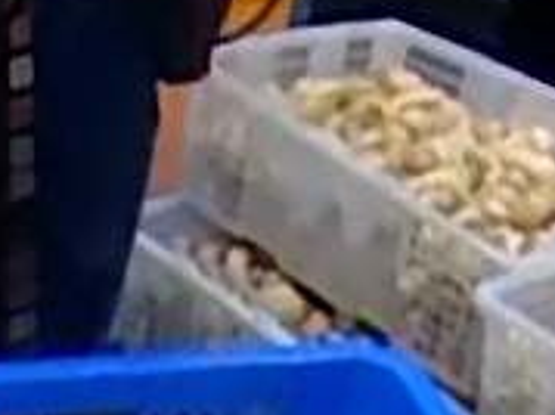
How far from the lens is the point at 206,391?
102.1 cm

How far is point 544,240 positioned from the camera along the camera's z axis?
5.347 feet

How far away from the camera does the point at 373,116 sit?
5.954 feet

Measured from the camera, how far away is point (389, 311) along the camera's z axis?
5.528 ft

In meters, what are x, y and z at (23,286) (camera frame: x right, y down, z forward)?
(-0.143, 0.045, 1.009)

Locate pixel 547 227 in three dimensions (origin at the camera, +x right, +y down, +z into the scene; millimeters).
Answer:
(240, 18, 1664)

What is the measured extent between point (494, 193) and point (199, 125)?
29.7 cm

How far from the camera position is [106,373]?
99.6 cm

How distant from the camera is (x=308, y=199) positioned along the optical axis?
1690 millimetres

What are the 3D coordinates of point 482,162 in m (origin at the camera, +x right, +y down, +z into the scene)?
(0.197, -0.044, 1.790)

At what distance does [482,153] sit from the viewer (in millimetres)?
1800

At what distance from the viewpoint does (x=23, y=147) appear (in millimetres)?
971

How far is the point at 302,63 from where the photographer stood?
6.277ft
